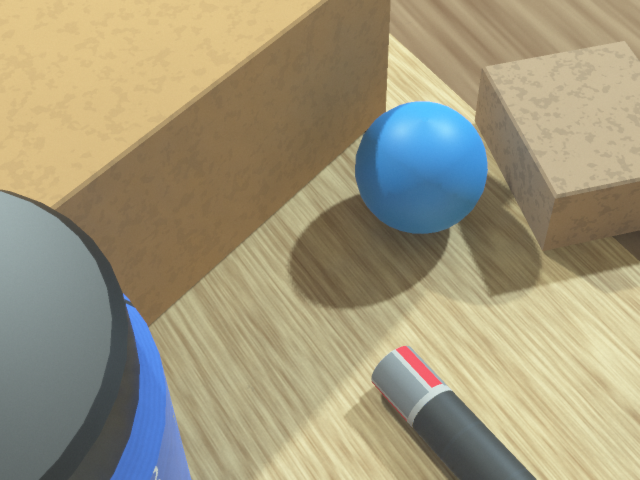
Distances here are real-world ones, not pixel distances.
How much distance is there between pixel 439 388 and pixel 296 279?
0.062m

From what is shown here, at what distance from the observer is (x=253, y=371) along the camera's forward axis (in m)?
0.277

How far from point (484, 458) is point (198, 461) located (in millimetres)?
74

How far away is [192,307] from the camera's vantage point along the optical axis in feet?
0.957

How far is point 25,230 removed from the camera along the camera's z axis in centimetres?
15.4

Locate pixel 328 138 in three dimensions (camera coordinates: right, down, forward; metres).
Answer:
(0.003, -0.033, 0.319)

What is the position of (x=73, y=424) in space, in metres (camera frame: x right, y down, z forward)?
(-0.033, 0.024, 0.131)

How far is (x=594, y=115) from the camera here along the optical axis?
12.01 inches

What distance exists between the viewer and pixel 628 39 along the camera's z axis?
0.370 meters

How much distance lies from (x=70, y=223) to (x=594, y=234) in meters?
0.191

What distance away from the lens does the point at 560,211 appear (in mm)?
289

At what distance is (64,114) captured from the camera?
249mm

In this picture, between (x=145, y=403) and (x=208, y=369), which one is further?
(x=208, y=369)

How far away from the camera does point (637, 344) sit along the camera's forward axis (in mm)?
281

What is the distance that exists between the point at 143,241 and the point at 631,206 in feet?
0.473

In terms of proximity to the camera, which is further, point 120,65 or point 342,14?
point 342,14

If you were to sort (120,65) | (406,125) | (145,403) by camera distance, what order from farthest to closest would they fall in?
1. (406,125)
2. (120,65)
3. (145,403)

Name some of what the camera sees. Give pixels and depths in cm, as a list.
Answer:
- battery (444, 419): 25.0 cm
